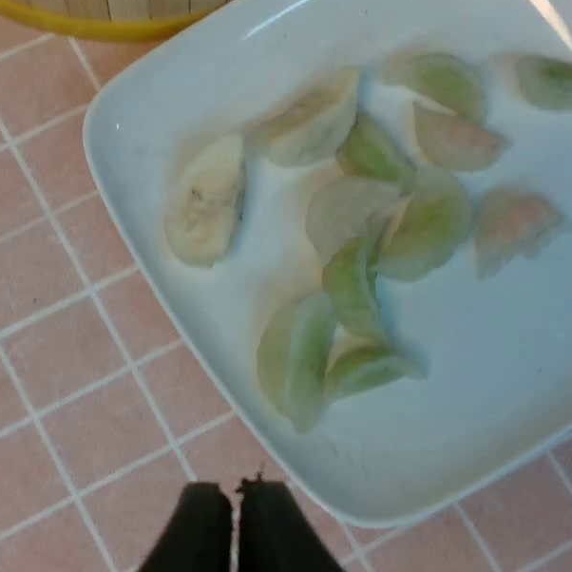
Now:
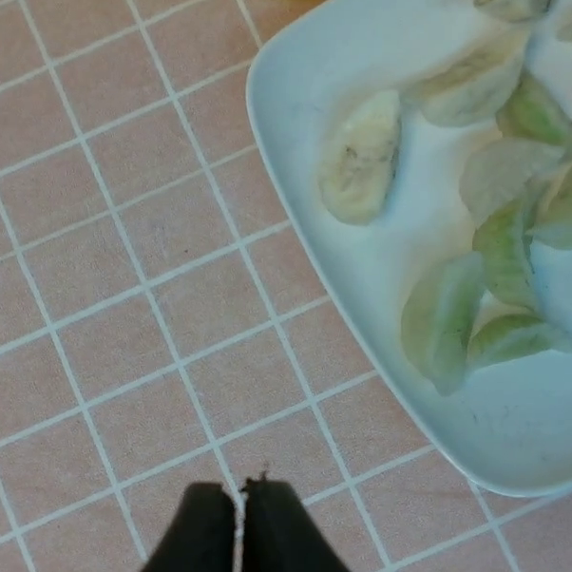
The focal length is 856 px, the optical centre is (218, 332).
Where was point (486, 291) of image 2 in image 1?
[338, 325]
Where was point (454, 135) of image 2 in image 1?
[297, 175]
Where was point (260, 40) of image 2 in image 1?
[98, 84]
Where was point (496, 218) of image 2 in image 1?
[340, 253]
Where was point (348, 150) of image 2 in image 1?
[193, 193]
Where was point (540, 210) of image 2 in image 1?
[382, 246]
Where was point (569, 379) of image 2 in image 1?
[421, 406]
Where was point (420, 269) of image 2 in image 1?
[272, 306]
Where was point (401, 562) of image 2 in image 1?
out of view
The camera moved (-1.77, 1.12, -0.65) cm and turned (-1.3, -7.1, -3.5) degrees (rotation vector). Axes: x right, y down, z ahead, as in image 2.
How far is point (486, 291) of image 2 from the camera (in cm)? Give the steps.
Match in image 1: (338, 325)
Lens distortion: small
With the camera's turn undone = (338, 325) rotated by (1.3, 7.1, 3.5) degrees = (449, 316)
Disparity in x = 449 − 486 = -37 px
Pixels from centre = 449 − 218 = 231 px
Depth = (focal length × move right − pixels from centre × move ahead) / disparity = (856 × (-1.77) − 231 × (-0.65)) / (-37) = (-1515.12 − (-150.15)) / (-37) = -1364.97 / (-37) = 36.9 cm
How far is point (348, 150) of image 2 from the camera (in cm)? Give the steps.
Match in image 1: (193, 193)
Lens distortion: small
With the camera's turn undone = (193, 193) rotated by (1.3, 7.1, 3.5) degrees = (309, 174)
Disparity in x = 309 − 348 = -39 px
Pixels from centre = 309 − 218 = 91 px
Depth = (focal length × move right − pixels from centre × move ahead) / disparity = (856 × (-1.77) − 91 × (-0.65)) / (-39) = (-1515.12 − (-59.15)) / (-39) = -1455.97 / (-39) = 37.3 cm
